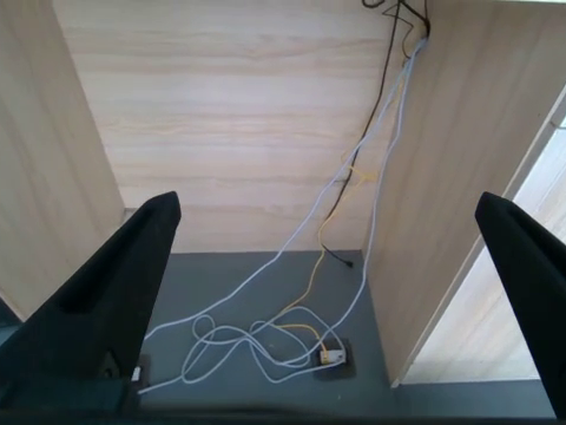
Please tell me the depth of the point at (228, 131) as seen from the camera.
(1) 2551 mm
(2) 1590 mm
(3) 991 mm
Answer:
(3)
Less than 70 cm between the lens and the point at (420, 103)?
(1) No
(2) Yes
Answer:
(1)
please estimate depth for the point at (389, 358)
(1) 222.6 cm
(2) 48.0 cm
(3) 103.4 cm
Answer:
(3)
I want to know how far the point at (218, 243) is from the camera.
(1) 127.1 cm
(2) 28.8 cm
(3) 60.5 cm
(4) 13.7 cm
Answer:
(1)
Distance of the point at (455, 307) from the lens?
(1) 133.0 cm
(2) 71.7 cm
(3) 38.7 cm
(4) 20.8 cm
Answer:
(2)
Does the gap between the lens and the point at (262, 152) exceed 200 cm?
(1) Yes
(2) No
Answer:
(2)
